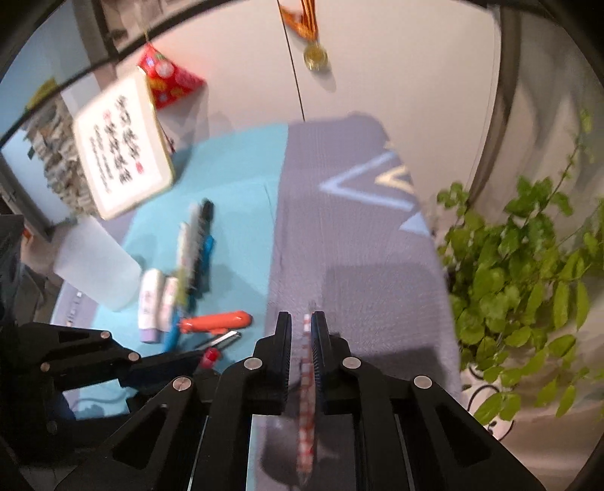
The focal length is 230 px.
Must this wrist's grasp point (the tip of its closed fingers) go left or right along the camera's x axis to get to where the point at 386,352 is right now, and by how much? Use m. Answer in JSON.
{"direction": "right", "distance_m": 0.062}

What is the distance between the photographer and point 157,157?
0.305m

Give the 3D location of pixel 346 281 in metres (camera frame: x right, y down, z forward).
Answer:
(0.039, 0.020, 0.191)

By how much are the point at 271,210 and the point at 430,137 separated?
546 millimetres

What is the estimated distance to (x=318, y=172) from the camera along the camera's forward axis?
11.03 inches

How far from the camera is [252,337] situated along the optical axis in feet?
0.583

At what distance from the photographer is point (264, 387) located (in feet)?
0.236

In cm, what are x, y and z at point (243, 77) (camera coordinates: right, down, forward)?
(-14.1, -45.0, 43.9)

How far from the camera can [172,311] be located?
19.4 centimetres

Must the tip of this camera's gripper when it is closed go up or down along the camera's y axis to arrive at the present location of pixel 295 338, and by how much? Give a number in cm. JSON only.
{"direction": "down", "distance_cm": 2.6}

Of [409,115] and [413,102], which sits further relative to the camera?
[409,115]

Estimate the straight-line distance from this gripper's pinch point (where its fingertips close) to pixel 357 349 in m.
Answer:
0.059

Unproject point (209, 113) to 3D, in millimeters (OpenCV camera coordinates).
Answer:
(-255, -407, 526)

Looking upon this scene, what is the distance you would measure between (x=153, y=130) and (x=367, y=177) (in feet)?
1.114

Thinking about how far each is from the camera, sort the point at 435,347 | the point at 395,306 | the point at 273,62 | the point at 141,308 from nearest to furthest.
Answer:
the point at 435,347 → the point at 395,306 → the point at 141,308 → the point at 273,62

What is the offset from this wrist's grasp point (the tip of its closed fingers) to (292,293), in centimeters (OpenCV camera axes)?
(-0.7, -0.7, 6.5)

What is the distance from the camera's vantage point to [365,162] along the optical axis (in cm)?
27.7

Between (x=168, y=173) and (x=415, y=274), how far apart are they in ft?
1.240

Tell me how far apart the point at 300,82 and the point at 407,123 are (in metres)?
0.294

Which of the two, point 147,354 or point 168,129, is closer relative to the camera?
point 147,354

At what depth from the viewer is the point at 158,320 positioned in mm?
190

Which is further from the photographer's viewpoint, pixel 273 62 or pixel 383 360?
pixel 273 62

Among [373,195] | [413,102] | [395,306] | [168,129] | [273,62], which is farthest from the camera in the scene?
[168,129]

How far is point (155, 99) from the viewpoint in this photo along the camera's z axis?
0.390 meters

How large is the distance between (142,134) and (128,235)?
0.170 m

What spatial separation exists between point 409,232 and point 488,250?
198mm

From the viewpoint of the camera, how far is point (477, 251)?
0.341 metres
